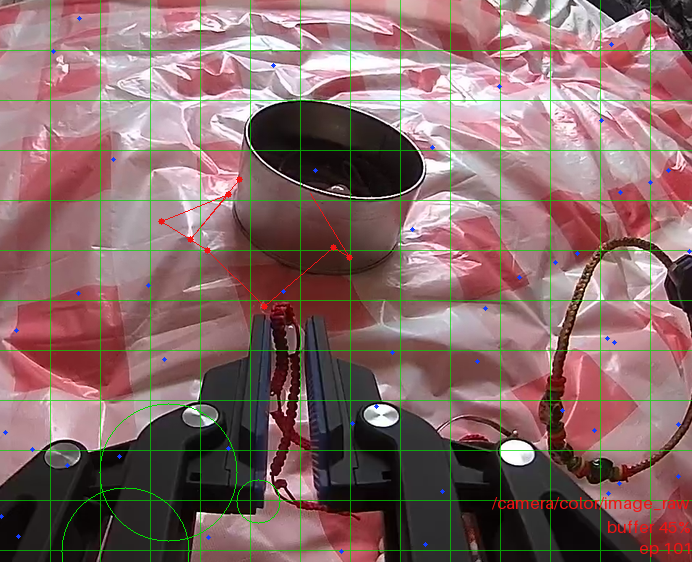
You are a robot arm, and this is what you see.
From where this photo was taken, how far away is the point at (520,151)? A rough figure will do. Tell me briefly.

That's 0.33 meters.

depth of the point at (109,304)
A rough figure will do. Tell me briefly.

I'd say 0.18 meters.

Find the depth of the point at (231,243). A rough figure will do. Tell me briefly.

Roughly 0.22 meters.

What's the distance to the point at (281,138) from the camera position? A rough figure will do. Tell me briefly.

0.25 meters.

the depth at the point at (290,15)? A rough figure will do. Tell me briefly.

It's about 0.41 meters away.

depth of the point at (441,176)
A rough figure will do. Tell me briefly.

Close to 0.30 meters.

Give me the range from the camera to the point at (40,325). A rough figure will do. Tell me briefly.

I'd say 0.17 meters.

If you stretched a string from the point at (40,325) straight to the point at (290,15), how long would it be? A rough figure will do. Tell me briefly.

About 0.40 meters apart.

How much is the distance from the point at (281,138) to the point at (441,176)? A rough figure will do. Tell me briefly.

My estimate is 0.11 meters.

